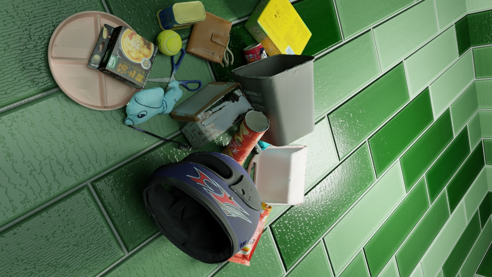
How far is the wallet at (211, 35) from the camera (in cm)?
100.7
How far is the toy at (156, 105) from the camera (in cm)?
89.5
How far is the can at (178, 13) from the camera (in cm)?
93.2
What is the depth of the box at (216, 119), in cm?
97.3
